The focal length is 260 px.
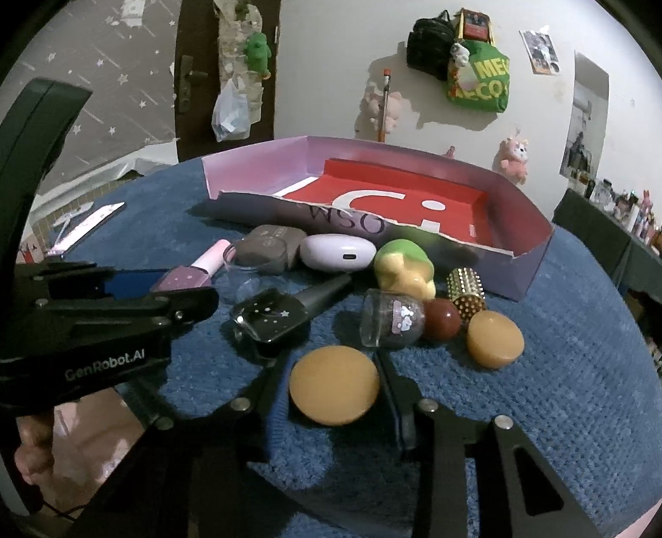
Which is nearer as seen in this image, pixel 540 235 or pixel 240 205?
pixel 540 235

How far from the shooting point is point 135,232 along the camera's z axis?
0.249 m

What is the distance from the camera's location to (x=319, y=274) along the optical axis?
188 millimetres

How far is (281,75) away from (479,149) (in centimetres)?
123.3

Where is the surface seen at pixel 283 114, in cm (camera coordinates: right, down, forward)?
(-29.8, -97.2, 141.0)

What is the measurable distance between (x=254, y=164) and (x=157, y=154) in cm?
68.4

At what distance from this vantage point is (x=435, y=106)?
112.2 centimetres

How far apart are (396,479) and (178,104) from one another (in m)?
1.168

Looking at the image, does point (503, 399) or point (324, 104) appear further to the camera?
point (324, 104)

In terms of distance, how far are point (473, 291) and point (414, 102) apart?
1.408m

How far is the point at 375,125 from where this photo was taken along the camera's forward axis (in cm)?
121.4

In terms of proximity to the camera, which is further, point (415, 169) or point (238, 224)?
point (415, 169)

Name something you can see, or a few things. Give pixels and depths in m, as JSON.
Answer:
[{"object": "tan disc", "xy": [334, 390], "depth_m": 0.097}]

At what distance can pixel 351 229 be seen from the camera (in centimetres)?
19.6

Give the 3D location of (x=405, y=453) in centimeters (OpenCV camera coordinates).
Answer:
(2.3, 5.5, 6.2)

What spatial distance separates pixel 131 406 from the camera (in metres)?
0.091

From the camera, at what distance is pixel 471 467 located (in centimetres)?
7.7

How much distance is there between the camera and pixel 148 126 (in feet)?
2.016
